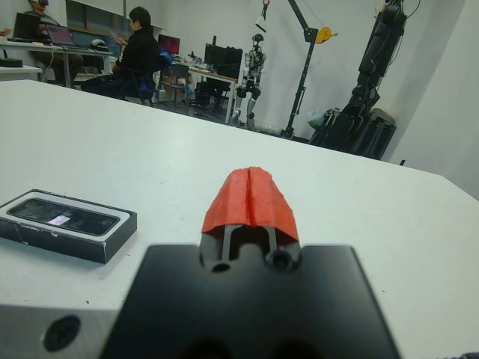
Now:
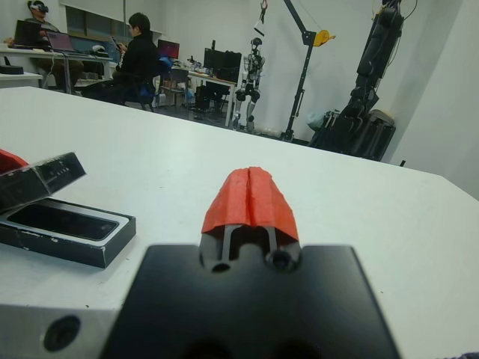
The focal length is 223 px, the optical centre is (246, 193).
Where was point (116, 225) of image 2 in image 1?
[117, 220]
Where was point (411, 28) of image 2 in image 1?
[413, 27]
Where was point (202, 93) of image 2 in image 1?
[202, 89]
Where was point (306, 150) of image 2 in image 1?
[306, 148]
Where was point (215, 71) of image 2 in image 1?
[216, 67]
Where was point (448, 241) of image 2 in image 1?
[448, 240]
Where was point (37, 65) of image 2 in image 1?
[36, 58]
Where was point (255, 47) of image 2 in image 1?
[256, 43]
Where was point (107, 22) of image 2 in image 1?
[107, 15]
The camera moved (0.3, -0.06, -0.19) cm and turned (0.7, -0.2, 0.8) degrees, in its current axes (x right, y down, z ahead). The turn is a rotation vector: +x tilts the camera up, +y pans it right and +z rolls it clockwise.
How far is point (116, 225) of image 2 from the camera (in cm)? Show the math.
Match in image 1: (117, 220)
Lens distortion: small
Without the rotation = (117, 220) rotated by (-0.7, 0.2, -0.8) degrees = (118, 225)
Parallax in x = 118 - 116 = 2 px, too small to triangulate
Depth ≈ 20.0 cm
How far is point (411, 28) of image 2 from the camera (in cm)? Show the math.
Match in image 1: (413, 27)
Lens distortion: too large to triangulate
Depth ≈ 223.0 cm
